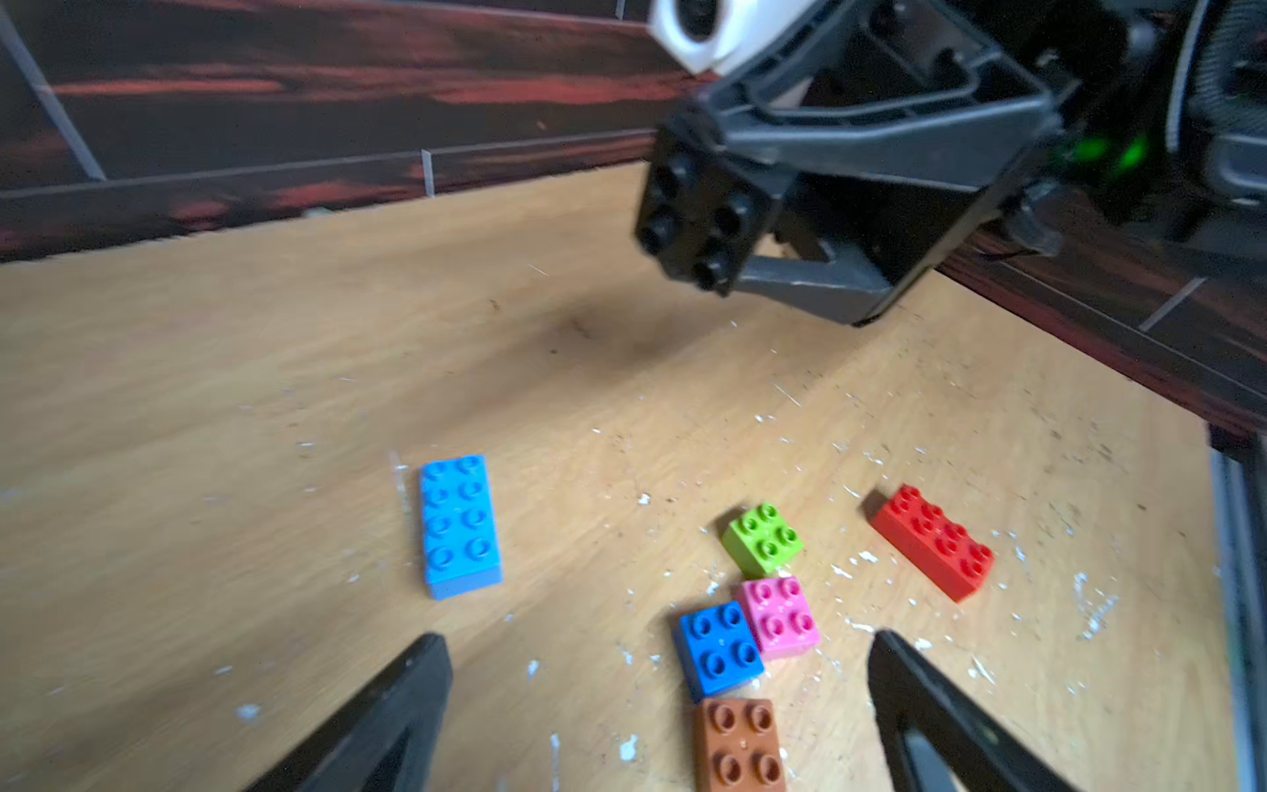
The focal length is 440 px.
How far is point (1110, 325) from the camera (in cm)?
51.1
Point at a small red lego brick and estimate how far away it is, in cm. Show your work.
Position in the image: (957, 562)
Edge pixels: (915, 565), (953, 522)
Apparent span = sqrt((953 - 915)^2 + (565 - 522)^2) = 57 px
Actual span: about 3.5 cm
Distance from the camera = focal length * actual span / apparent span = 440 * 3.5 / 57 = 27.0 cm
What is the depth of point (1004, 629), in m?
0.263
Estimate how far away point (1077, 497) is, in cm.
35.4
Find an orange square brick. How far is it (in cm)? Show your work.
Position in the image: (736, 735)
Edge pixels: (697, 745), (779, 745)
Apparent span = 779 - 697 = 82 px
Actual span: about 3.4 cm
Distance from the camera = focal length * actual span / apparent span = 440 * 3.4 / 82 = 18.2 cm
